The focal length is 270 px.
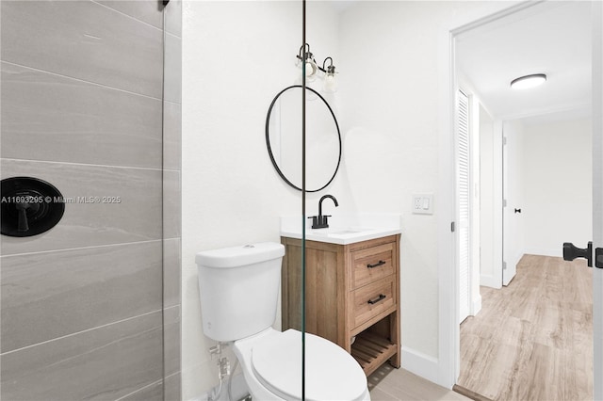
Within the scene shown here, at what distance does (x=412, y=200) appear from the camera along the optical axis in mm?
1604

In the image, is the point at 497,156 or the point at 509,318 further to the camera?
the point at 497,156

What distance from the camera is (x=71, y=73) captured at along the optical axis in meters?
0.63

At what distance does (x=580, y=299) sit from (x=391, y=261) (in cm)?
214

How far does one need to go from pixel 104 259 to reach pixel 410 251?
1479 millimetres

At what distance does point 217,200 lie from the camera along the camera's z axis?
0.90 meters

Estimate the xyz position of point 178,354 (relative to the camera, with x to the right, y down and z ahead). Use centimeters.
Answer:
(-36, 45, 80)

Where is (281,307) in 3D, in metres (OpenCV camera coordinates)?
(-0.06, 0.30, 0.78)

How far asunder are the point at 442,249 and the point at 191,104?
1386mm

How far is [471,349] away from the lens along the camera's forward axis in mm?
1828

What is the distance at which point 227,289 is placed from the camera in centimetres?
101

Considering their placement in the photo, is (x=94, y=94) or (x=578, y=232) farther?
(x=578, y=232)

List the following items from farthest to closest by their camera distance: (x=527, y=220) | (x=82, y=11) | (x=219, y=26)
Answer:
(x=527, y=220), (x=219, y=26), (x=82, y=11)

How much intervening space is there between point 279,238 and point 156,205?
37 cm

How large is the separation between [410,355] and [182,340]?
134cm

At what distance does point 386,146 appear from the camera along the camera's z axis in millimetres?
1716

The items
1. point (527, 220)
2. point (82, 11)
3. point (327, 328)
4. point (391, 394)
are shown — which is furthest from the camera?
point (527, 220)

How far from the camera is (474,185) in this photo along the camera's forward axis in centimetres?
241

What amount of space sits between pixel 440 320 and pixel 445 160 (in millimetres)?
865

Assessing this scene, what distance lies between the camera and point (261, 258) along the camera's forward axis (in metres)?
0.96

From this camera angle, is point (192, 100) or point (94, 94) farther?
point (192, 100)

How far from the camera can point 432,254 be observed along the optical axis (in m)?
1.52

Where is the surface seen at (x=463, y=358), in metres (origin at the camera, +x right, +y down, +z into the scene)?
(1.02, 1.00, 1.73)
